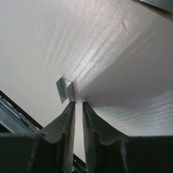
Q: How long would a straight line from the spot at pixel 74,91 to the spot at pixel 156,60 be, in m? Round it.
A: roughly 0.08 meters
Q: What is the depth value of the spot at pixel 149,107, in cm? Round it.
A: roughly 10 centimeters
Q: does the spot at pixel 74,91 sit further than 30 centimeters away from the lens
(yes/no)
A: no
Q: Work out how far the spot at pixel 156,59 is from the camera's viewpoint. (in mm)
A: roughly 78 millimeters
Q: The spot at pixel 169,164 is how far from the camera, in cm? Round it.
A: roughly 3 centimeters
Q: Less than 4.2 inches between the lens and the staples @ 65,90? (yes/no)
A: no
